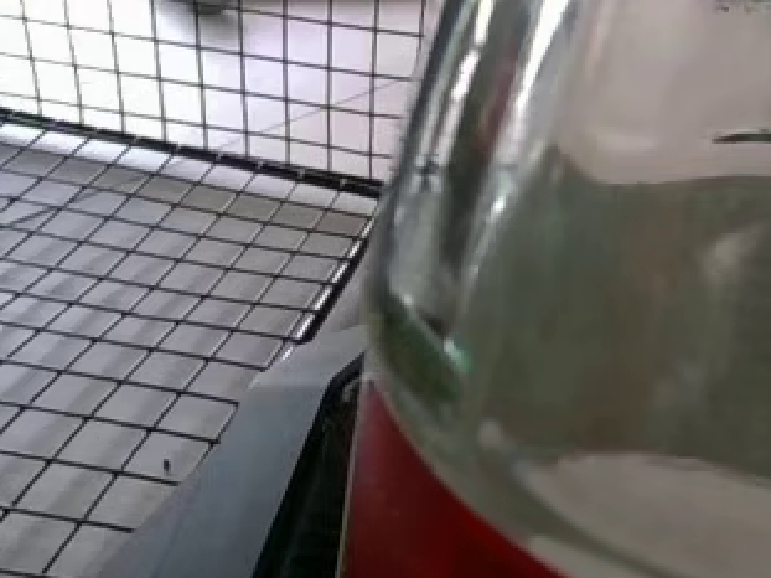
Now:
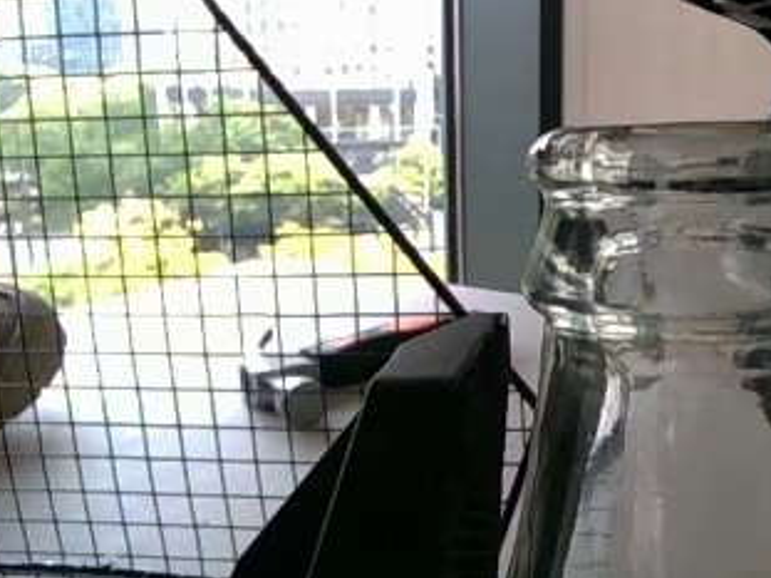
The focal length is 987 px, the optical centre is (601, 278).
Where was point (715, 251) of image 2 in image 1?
out of view
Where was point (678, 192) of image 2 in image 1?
out of view
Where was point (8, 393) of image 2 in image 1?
out of view
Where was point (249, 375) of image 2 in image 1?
out of view
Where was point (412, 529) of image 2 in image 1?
on the gripper
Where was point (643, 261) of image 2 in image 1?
out of view
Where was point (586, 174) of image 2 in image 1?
out of view
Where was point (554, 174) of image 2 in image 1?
out of view
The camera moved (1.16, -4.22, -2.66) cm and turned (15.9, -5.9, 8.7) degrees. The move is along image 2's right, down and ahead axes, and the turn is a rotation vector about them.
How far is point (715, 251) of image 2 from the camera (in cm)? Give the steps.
In image 1: out of view, so can't triangulate
Estimated depth: about 8.1 cm
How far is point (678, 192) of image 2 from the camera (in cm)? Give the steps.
In image 1: out of view, so can't triangulate
Estimated depth: about 8.2 cm
